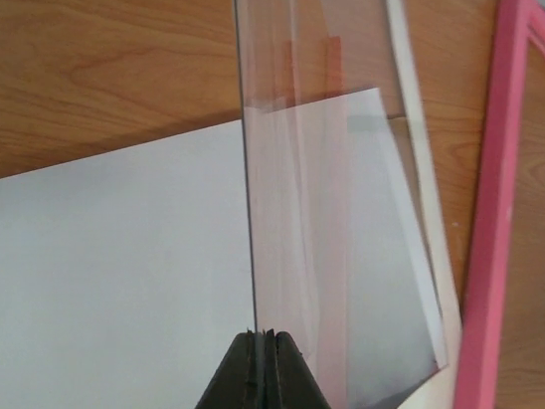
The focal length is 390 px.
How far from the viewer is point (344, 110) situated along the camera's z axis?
26.5 cm

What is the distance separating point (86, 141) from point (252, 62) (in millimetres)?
104

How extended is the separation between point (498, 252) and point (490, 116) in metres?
0.129

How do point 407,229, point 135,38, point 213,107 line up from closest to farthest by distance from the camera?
point 135,38, point 213,107, point 407,229

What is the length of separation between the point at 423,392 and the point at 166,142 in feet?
0.827

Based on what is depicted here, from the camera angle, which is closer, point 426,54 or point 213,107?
point 213,107

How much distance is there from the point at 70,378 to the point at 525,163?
444 millimetres

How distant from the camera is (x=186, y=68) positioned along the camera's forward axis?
8.04 inches

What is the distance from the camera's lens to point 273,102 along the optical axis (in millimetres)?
230

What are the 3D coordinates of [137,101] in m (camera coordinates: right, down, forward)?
(-0.066, -0.050, 0.188)

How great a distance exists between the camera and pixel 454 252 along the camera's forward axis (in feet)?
1.068

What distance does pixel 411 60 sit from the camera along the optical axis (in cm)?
31.4

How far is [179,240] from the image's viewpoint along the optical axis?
19.3 centimetres

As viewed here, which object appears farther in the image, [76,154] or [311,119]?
[311,119]

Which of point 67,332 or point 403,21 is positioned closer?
point 67,332

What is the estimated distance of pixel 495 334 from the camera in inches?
12.41

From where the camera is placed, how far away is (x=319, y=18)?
26.0cm

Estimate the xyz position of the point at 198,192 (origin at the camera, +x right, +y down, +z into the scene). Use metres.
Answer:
(-0.039, -0.006, 0.201)

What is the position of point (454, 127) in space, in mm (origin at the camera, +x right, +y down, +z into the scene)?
(156, -66, 342)

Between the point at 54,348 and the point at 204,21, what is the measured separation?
17.9cm

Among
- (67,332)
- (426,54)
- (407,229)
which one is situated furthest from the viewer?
(426,54)

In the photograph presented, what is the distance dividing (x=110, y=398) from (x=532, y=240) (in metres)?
0.418

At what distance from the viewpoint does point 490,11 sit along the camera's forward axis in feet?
1.301
